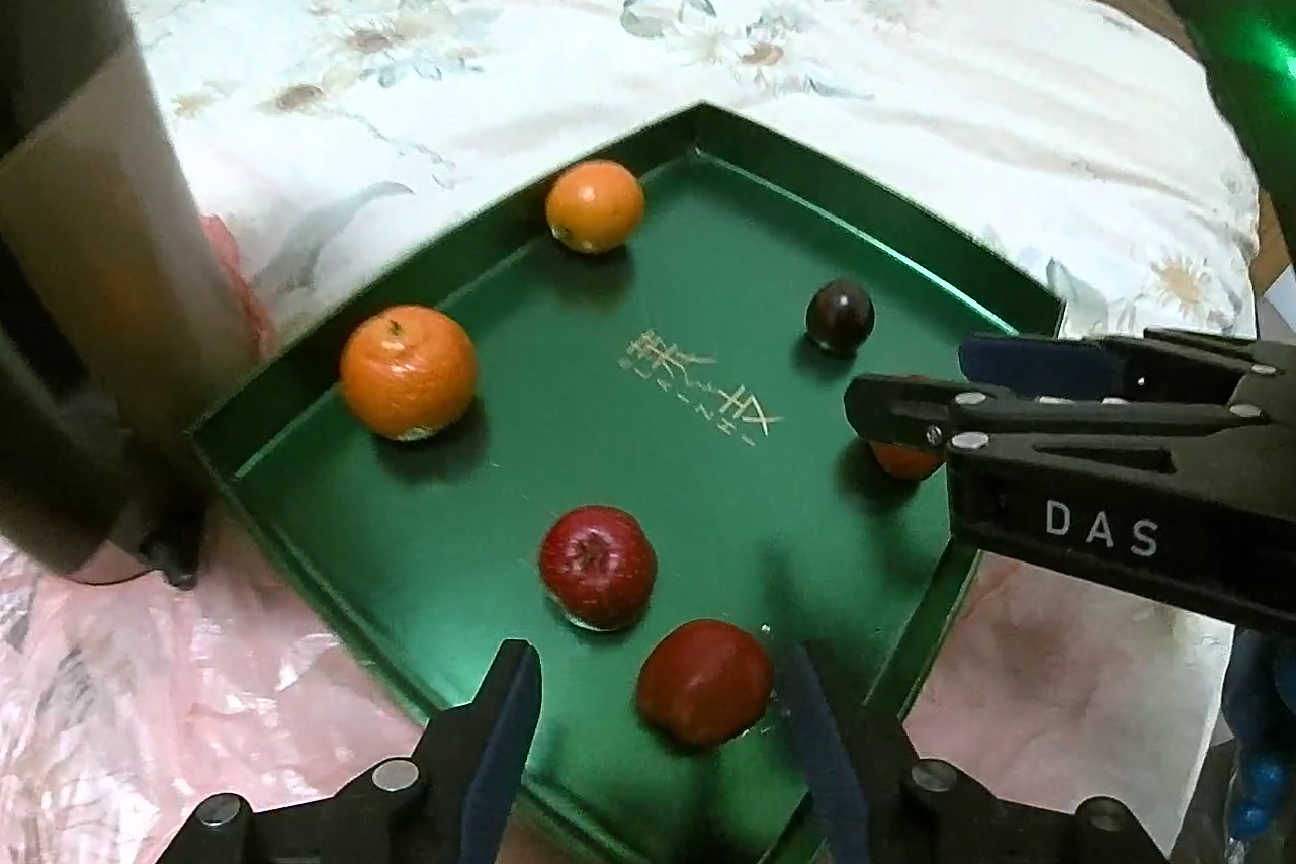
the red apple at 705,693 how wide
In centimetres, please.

3.3

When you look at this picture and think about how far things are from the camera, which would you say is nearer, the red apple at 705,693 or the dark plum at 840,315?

red apple

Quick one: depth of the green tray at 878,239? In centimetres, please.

28.8

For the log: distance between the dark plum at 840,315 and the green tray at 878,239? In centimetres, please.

9.8

